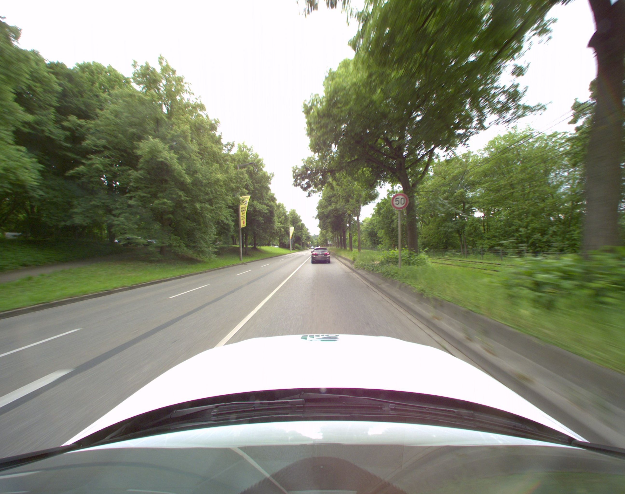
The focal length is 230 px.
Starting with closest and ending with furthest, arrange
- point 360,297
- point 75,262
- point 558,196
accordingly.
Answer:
point 360,297 < point 75,262 < point 558,196

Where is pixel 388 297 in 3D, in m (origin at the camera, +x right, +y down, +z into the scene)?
(2.06, 1.48, 6.72)

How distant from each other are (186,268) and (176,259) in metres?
3.39

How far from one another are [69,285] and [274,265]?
11.9m

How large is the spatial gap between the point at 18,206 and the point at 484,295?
153 ft

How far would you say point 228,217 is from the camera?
2963cm

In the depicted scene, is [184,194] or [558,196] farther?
[558,196]

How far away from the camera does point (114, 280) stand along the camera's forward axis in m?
10.7

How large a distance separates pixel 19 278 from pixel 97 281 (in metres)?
2.54

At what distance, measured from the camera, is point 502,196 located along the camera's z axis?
2553cm

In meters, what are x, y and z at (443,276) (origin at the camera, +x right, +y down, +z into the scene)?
(3.07, 0.73, 5.69)

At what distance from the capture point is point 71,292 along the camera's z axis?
804 centimetres

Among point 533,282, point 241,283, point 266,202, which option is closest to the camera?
point 533,282

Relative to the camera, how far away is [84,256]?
59.3 ft

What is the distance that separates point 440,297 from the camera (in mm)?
4853

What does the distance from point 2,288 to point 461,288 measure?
46.8 feet

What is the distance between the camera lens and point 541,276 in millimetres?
4224

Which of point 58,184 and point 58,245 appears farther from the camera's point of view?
point 58,245

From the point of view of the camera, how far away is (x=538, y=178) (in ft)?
66.6

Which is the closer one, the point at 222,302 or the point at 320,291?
the point at 222,302

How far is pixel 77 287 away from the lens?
901 cm

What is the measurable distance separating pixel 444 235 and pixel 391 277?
29.0m

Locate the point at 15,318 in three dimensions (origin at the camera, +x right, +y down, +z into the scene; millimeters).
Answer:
(-7579, 1802, 5881)
